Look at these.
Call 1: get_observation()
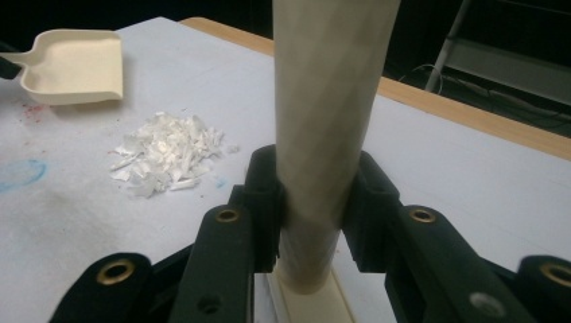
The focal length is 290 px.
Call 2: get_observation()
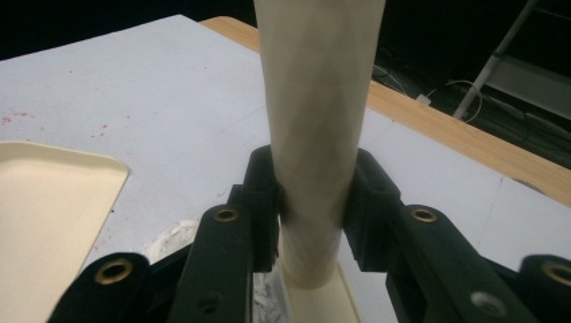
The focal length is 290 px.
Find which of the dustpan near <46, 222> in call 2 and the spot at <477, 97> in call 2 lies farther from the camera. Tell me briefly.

the spot at <477, 97> in call 2

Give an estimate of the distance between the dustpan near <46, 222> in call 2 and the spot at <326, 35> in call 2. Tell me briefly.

Around 9.7in.

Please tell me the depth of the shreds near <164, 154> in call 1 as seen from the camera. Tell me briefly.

12.6in from the camera.

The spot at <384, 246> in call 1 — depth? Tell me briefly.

That's 3.1in.

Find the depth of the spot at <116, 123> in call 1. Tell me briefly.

It's about 14.4in away.

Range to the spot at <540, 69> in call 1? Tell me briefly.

Somewhere near 51.7in.

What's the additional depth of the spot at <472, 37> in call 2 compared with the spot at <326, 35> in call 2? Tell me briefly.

By about 50.5in.

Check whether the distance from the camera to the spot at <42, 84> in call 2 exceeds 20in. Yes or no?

no

